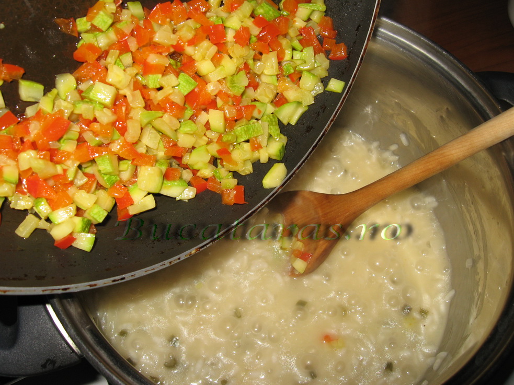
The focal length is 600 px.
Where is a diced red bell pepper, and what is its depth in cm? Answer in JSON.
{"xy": [38, 187], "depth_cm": 23.9}
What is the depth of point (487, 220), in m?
0.292
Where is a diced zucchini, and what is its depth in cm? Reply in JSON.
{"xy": [101, 94], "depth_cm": 24.7}
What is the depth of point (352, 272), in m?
0.320
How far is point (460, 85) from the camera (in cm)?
28.3
